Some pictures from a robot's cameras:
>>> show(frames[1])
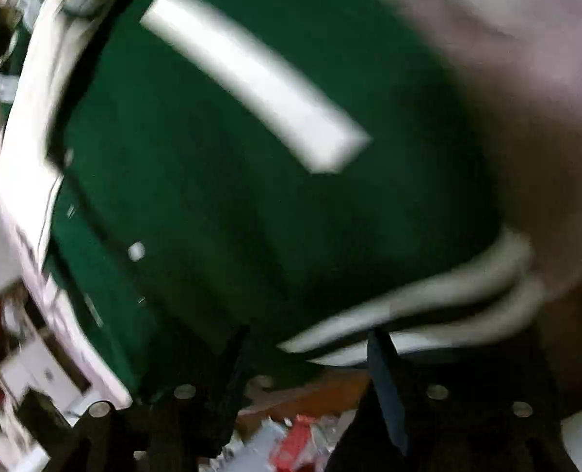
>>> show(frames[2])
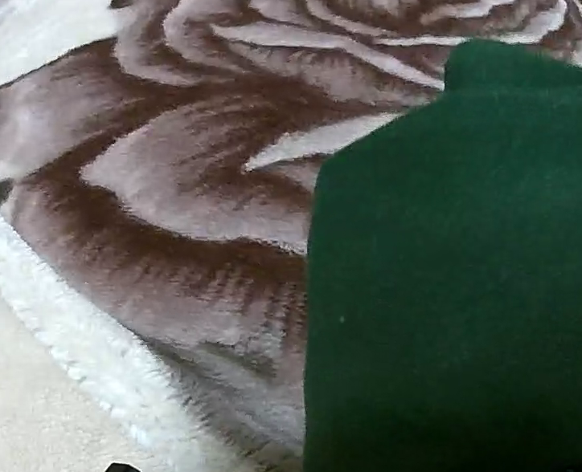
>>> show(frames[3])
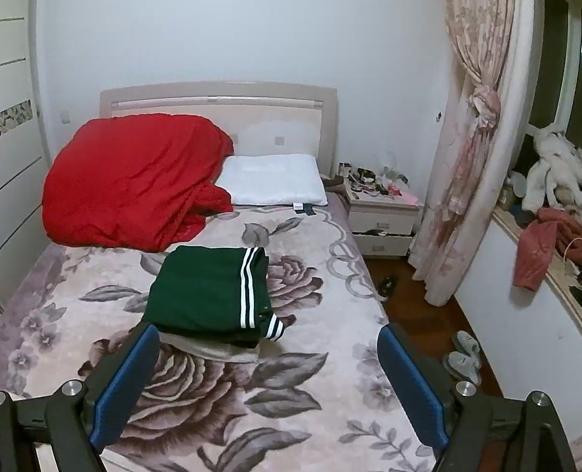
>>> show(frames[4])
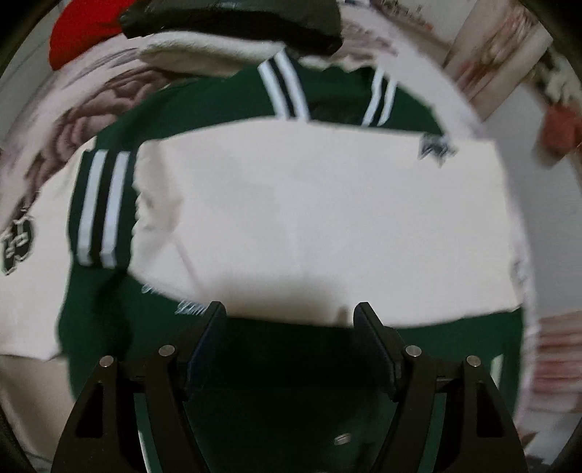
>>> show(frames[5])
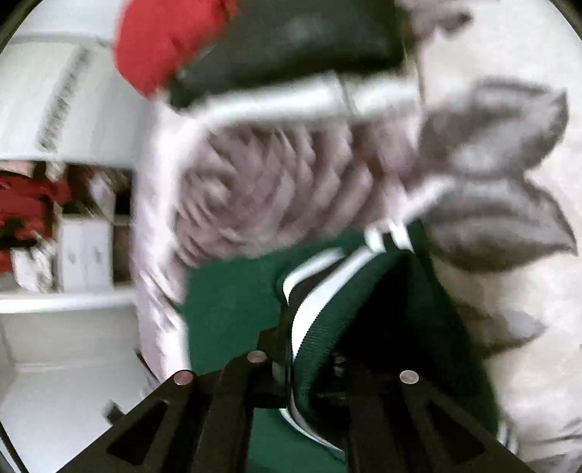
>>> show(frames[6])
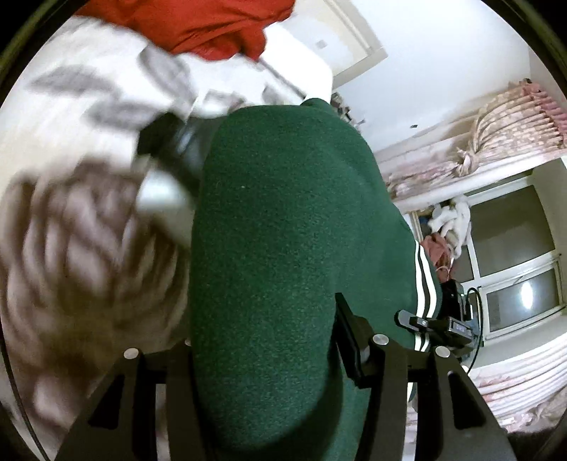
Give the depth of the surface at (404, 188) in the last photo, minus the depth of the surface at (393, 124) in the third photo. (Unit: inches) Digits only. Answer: -28.1
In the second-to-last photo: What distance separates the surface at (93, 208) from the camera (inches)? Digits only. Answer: 48.8
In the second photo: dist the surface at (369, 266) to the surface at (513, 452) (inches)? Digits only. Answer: 2.8
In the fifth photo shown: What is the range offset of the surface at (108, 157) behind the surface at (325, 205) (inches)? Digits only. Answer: 34.1
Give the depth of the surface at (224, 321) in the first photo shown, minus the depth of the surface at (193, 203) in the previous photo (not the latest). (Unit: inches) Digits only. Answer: -12.0
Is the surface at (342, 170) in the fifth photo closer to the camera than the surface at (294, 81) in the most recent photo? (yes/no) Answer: Yes
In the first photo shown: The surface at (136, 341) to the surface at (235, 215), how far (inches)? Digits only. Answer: 8.9
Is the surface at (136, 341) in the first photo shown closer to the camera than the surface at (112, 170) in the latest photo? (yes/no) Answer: No
